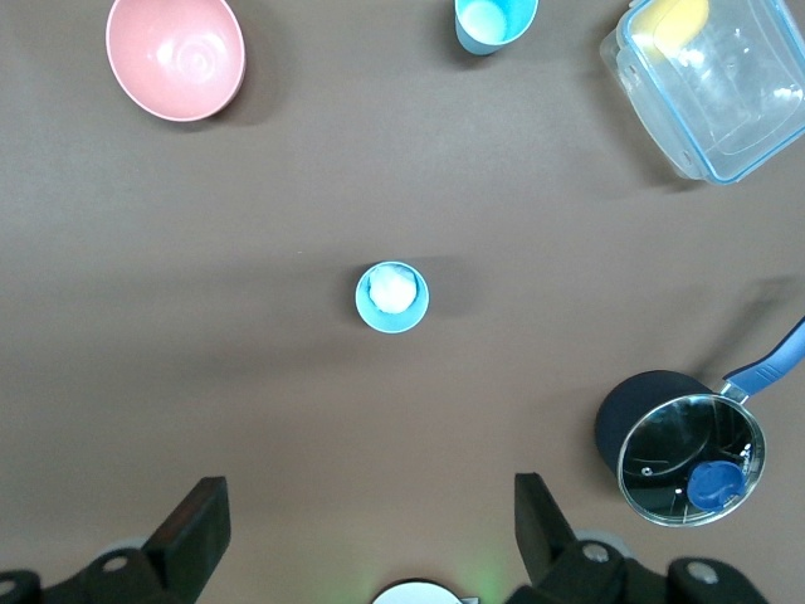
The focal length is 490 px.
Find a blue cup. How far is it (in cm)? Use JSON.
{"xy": [487, 24], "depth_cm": 52.1}
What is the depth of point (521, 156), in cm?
55.6
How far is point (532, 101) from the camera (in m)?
0.541
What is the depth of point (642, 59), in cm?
46.4
